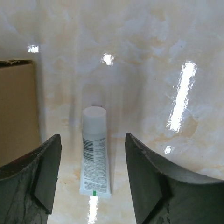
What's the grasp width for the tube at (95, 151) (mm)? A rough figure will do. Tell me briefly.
22 mm, roughly.
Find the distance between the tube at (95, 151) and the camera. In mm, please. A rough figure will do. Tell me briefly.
Somewhere near 161 mm.
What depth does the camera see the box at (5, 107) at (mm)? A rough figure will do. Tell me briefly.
Approximately 123 mm.
